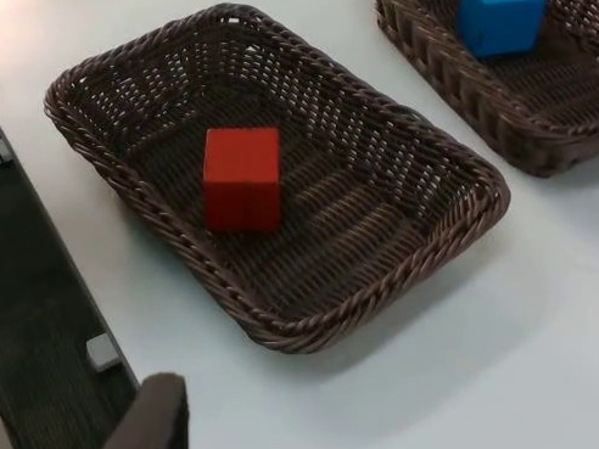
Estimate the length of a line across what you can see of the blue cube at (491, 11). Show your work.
Real size ≈ 7.0 cm
Edge pixels: (457, 15), (544, 7)
Size in pixels = √((544 - 457)² + (15 - 7)²) = 87 px
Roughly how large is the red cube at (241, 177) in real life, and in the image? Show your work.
Real size ≈ 6.9 cm
Edge pixels: (241, 128), (241, 231)
Size in pixels = 231 - 128 = 103 px
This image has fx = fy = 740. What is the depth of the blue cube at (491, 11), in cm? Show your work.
Depth = focal length · real size / size in pixels = 740 · 7.0 / 87 = 59.5 cm
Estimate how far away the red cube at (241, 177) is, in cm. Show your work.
Depth = focal length · real size / size in pixels = 740 · 6.9 / 103 = 49.6 cm
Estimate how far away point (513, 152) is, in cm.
54.2
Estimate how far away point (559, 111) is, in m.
0.574
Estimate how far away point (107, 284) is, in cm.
48.9
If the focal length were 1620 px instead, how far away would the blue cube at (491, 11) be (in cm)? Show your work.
Depth = focal length · real size / size in pixels = 1620 · 7.0 / 87 = 130.3 cm
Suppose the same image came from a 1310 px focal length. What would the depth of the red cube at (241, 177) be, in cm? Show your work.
Depth = focal length · real size / size in pixels = 1310 · 6.9 / 103 = 87.8 cm
